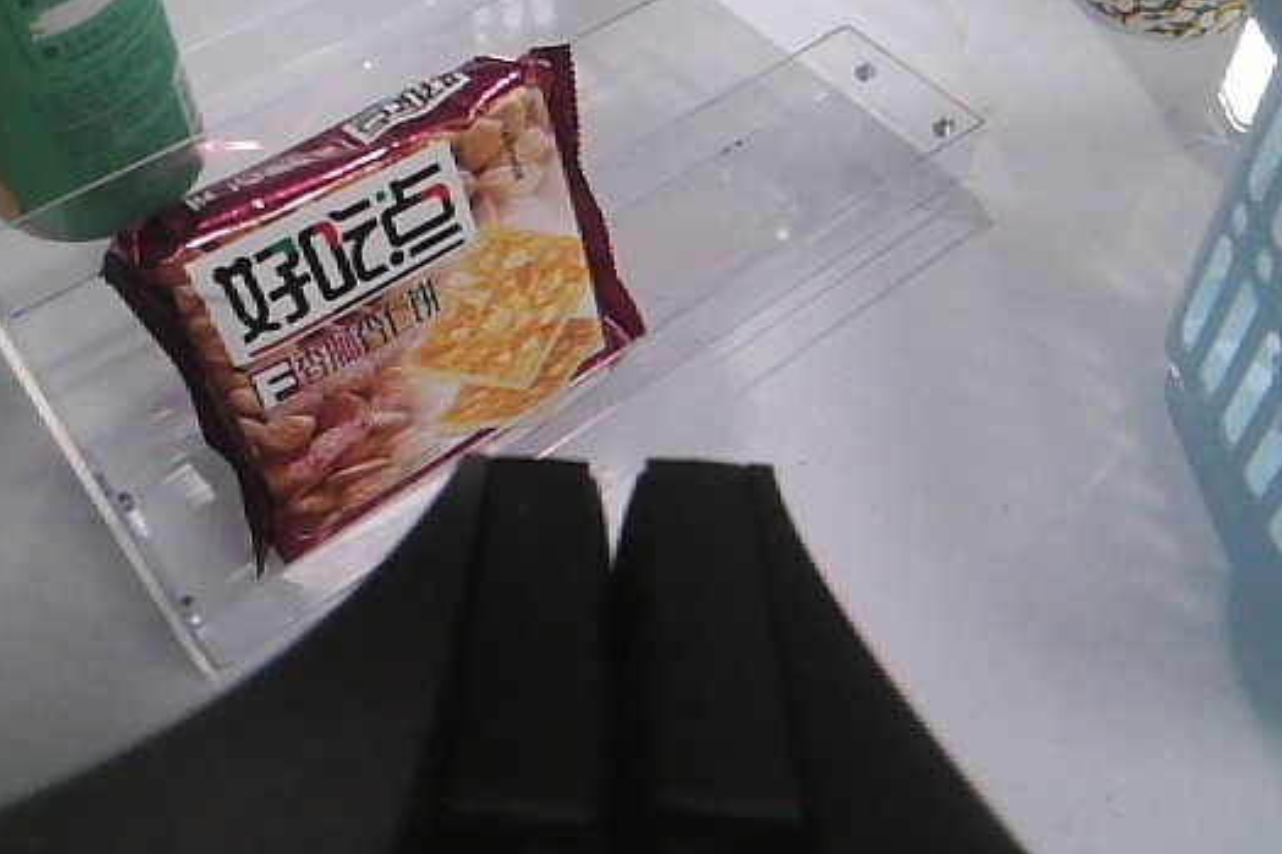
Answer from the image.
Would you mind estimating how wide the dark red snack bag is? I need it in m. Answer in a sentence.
The breadth of the dark red snack bag is about 0.136 meters.
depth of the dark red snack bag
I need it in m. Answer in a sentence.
The dark red snack bag lies at roughly 0.345 meters from the camera.
